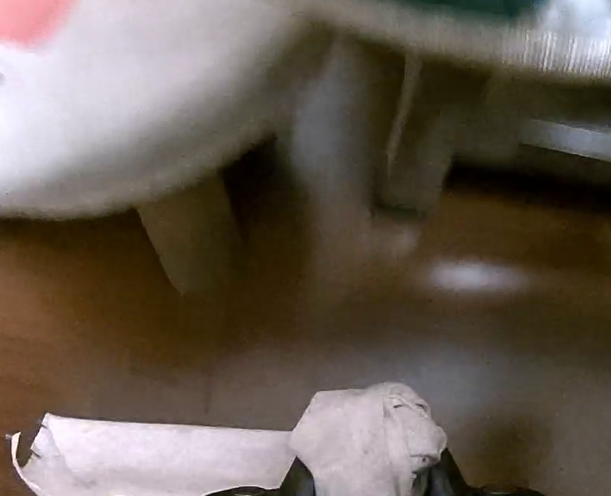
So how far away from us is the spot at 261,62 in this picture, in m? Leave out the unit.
0.203

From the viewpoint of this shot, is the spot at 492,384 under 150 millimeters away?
No

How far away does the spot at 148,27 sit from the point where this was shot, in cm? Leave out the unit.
20.0

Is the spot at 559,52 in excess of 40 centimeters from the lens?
No

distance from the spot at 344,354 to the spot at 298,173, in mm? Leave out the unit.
126

